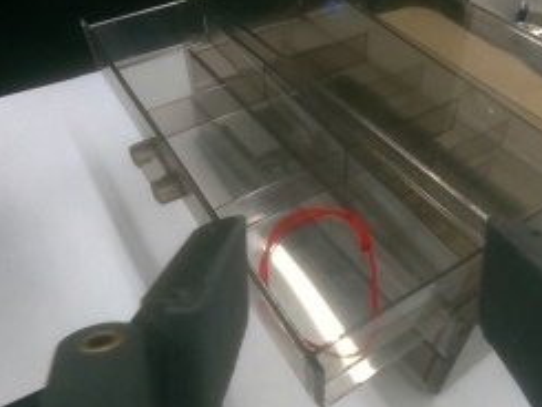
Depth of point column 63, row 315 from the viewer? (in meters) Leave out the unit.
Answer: 0.258
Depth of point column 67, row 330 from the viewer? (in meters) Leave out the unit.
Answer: 0.252
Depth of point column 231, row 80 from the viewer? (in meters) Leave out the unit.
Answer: 0.272
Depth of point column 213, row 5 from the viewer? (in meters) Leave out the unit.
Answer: 0.281
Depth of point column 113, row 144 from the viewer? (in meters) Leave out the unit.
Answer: 0.346
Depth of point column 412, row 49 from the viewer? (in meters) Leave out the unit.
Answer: 0.278
